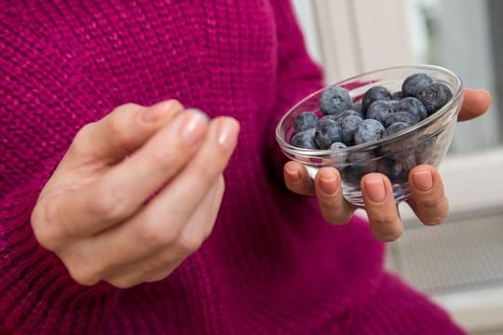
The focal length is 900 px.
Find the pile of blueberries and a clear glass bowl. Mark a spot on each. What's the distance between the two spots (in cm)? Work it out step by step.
Pile of blueberries: at (370, 123), depth ≈ 47.3 cm
Clear glass bowl: at (384, 149), depth ≈ 46.4 cm
Offset in the image plane ≈ 1.5 cm
Depth offset = 47.3 − 46.4 = 0.9 cm
Straight-line distance = √(offset in the image plane² + depth offset²) = √(1.5² + 0.9²) = 1.7 cm
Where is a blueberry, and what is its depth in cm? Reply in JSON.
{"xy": [434, 96], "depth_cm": 48.9}
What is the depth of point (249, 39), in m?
0.602
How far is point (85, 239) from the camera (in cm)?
41.9
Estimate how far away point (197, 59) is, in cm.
58.5
